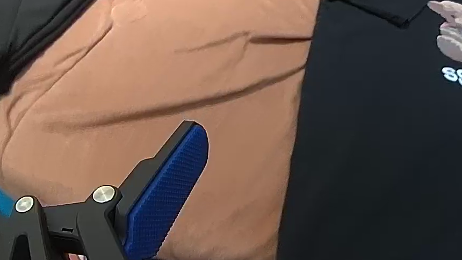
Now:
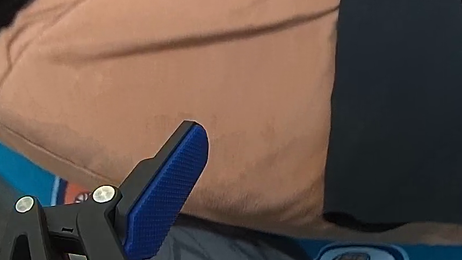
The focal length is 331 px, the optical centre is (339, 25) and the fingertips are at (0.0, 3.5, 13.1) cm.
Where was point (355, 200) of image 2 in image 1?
[311, 254]
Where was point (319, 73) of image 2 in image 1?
[281, 135]
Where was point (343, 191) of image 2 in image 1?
[299, 247]
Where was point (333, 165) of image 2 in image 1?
[289, 224]
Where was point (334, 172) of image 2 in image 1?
[291, 230]
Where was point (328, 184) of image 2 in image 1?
[281, 241]
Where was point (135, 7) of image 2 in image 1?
[116, 76]
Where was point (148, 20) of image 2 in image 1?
[128, 89]
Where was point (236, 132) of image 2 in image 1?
[204, 193]
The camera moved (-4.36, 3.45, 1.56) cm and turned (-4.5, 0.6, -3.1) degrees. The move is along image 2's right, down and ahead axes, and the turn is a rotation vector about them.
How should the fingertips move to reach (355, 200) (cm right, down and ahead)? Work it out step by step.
Match in image 1: (311, 254)
Lens distortion: too large to triangulate
Depth by eye ≈ 18.9 cm
Right of the camera ≈ 1.0 cm
Down from the camera ≈ 11.1 cm
From the fingertips = (right, down, depth) - fingertips = (1.0, 11.1, 18.9) - (0.0, 3.5, 13.1) = (1.0, 7.6, 5.8) cm
Would the fingertips close on that exact spot? no
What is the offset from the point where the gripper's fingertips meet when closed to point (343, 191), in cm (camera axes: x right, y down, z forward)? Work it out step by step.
Match in image 1: (299, 247)
Lens distortion: too large to triangulate
Depth by eye ≈ 19.1 cm
Right of the camera ≈ 0.2 cm
Down from the camera ≈ 10.5 cm
From the fingertips = (right, down, depth) - fingertips = (0.2, 10.5, 19.1) - (0.0, 3.5, 13.1) = (0.2, 7.0, 6.0) cm
Would the fingertips close on that exact spot? no
